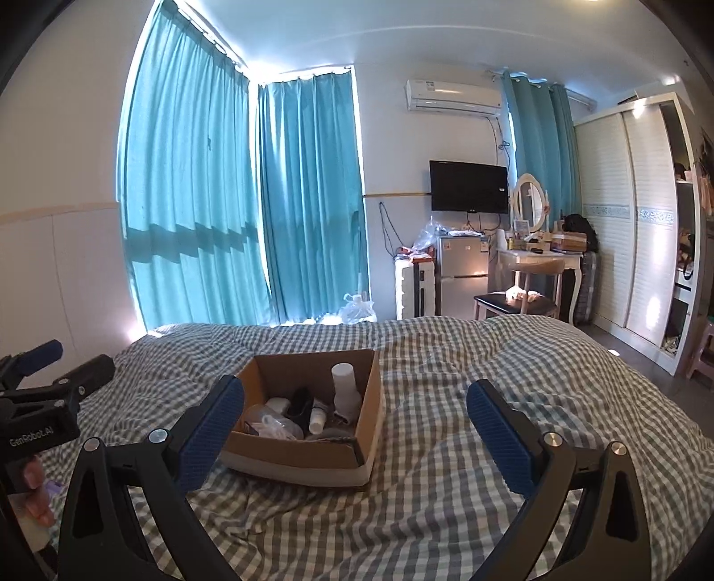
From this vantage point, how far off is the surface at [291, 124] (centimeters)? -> Around 209.7cm.
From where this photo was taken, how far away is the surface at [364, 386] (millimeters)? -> 448mm or so.
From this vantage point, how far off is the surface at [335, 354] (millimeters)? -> Approximately 435mm.
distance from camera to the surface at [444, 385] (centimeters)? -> Close to 47.7cm.
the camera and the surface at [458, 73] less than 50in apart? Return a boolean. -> False
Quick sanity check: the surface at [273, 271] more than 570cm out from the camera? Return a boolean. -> False
